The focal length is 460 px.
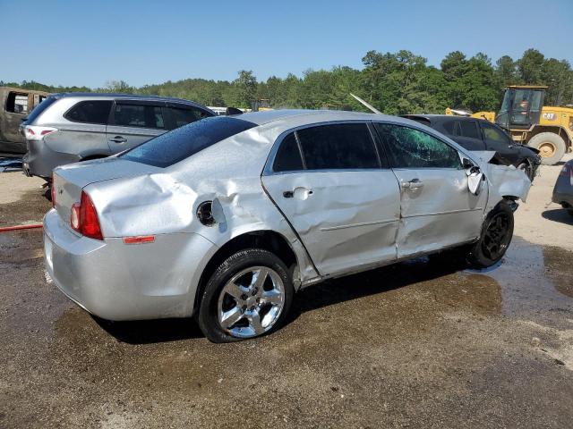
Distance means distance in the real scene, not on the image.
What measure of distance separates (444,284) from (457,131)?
20.4 ft

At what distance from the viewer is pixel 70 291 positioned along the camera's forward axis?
285cm

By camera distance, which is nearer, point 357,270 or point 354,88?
point 357,270

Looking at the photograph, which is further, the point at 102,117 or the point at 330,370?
the point at 102,117

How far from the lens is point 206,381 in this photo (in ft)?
9.04

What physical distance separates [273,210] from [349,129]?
108 centimetres

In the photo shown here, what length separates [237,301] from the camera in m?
3.10

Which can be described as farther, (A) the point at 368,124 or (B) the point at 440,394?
(A) the point at 368,124

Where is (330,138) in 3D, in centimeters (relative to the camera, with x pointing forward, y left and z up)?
(358, -34, 59)

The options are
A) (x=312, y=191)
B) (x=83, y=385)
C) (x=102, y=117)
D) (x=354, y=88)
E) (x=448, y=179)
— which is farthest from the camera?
(x=354, y=88)

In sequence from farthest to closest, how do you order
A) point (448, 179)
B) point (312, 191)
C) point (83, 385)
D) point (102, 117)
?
point (102, 117) > point (448, 179) > point (312, 191) > point (83, 385)

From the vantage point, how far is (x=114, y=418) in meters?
2.41

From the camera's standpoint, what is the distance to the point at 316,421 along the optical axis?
8.01ft

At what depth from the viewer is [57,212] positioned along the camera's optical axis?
325 centimetres

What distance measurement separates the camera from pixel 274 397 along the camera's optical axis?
2633 millimetres

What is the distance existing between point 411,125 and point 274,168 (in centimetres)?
159

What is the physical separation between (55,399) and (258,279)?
1362 millimetres

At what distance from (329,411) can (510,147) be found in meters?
9.76

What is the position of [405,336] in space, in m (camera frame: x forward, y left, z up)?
(3.43, -0.88, -0.91)

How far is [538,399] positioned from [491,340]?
728 mm

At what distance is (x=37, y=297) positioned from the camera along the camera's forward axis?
12.6ft

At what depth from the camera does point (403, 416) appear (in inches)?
98.9

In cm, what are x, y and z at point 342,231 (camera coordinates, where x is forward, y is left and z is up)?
(346, -42, -12)
